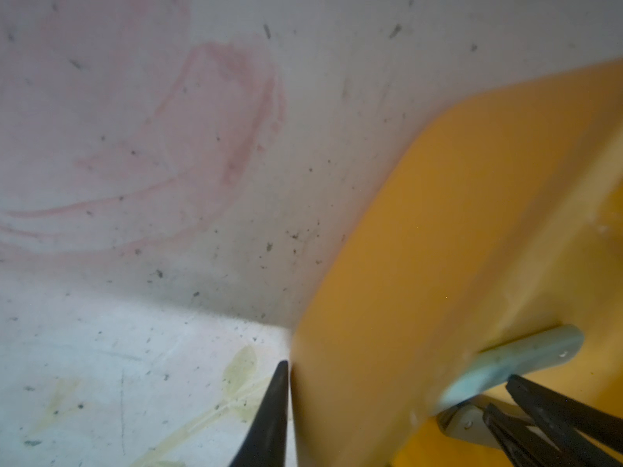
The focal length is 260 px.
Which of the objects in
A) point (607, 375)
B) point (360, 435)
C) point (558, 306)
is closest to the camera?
point (360, 435)

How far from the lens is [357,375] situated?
0.229ft

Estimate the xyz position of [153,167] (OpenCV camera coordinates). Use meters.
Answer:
(-0.049, -0.019, 0.080)

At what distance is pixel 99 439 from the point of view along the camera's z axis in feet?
0.35

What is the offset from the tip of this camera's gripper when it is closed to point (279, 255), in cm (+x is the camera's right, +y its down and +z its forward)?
(-1.2, -4.1, 0.3)

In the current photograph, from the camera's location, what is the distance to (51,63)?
0.07 meters

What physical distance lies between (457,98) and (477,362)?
0.12m

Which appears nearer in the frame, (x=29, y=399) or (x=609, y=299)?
(x=29, y=399)

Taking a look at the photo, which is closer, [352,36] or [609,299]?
[352,36]

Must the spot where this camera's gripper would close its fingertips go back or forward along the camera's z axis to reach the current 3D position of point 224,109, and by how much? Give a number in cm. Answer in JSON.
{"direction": "back", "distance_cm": 1.7}

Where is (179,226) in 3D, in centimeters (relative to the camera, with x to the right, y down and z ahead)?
(-4.4, -0.2, 8.8)

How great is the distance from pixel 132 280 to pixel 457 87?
131mm

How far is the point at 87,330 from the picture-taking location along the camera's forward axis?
92 millimetres

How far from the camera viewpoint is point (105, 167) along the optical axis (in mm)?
77

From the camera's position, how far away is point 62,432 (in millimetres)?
103

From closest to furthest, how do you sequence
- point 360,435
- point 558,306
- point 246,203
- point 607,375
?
point 360,435 < point 246,203 < point 558,306 < point 607,375

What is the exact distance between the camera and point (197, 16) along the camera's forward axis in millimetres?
70

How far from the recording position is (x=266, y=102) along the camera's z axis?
0.08 metres

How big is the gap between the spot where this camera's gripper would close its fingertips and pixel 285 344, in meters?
0.02

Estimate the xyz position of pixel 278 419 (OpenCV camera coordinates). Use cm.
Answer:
(-0.9, 4.5, 6.9)

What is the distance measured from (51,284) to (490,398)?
0.21 meters

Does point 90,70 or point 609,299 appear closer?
point 90,70

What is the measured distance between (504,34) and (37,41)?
0.14 metres

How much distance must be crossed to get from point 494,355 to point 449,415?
0.04 m

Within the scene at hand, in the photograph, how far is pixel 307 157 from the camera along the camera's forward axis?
3.53 inches

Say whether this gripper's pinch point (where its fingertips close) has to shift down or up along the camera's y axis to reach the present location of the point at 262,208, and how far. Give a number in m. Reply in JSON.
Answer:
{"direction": "up", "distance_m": 0.056}
